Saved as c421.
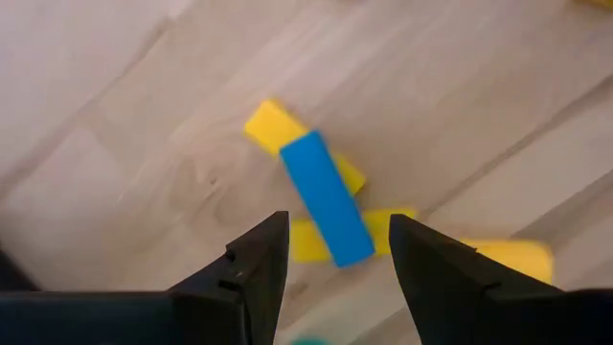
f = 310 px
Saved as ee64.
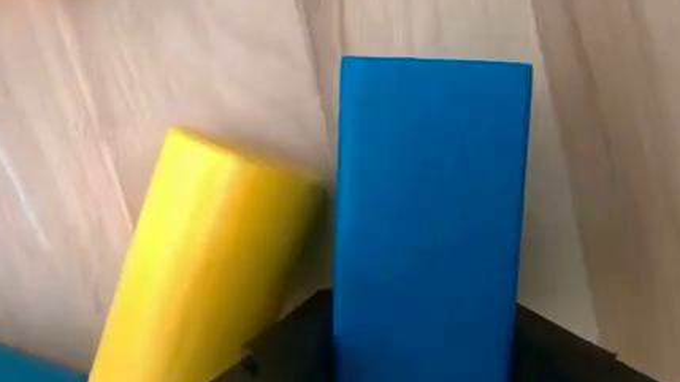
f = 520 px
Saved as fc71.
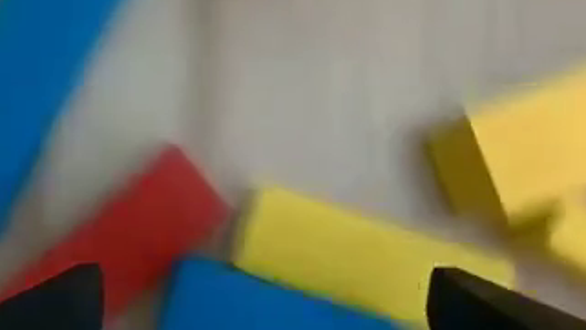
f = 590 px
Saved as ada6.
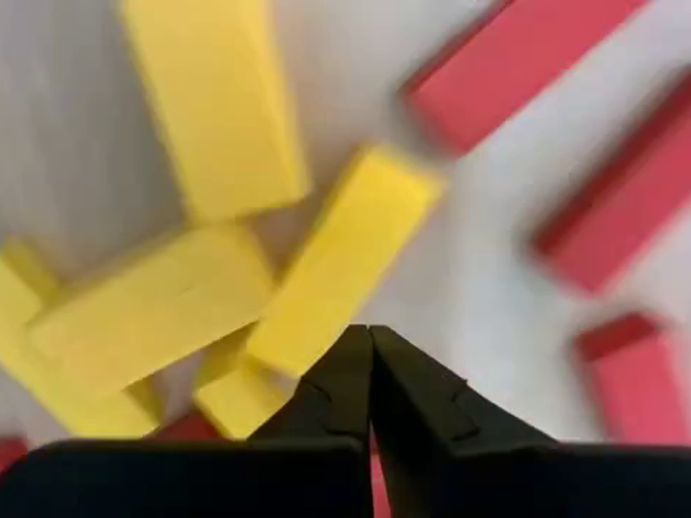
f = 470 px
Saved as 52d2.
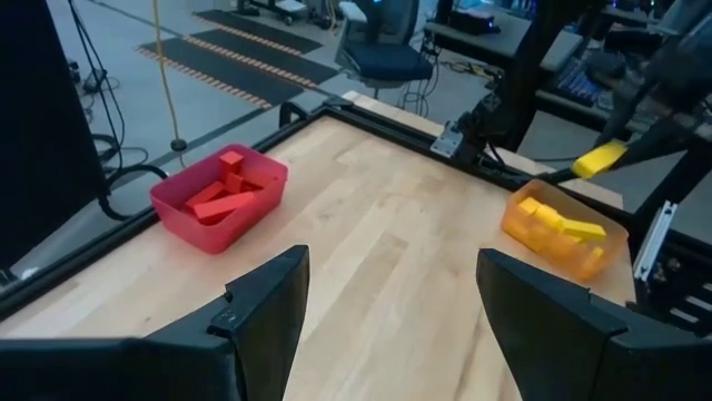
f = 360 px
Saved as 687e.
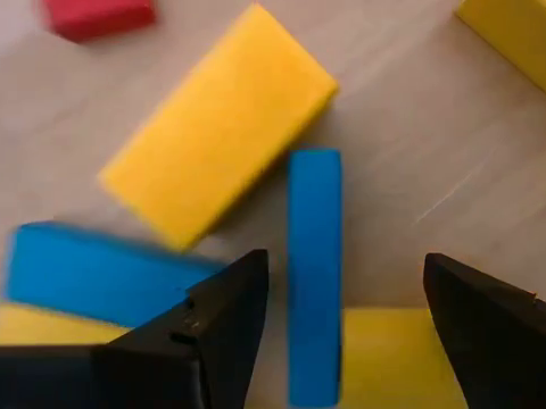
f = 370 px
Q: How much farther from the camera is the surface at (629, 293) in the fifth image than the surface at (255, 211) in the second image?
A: 0.529 m
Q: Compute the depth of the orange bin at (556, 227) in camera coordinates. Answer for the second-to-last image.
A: approximately 0.616 m
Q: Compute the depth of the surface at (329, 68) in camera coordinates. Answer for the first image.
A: approximately 0.184 m
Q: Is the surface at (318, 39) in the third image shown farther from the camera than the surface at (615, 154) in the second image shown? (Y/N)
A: Y
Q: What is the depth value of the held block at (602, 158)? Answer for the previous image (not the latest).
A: approximately 0.421 m
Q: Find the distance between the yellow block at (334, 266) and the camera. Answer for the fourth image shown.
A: approximately 0.136 m
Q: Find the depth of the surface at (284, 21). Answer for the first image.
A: approximately 0.181 m
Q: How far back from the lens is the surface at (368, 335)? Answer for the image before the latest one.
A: approximately 0.469 m
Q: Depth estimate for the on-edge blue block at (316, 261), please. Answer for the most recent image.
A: approximately 0.098 m
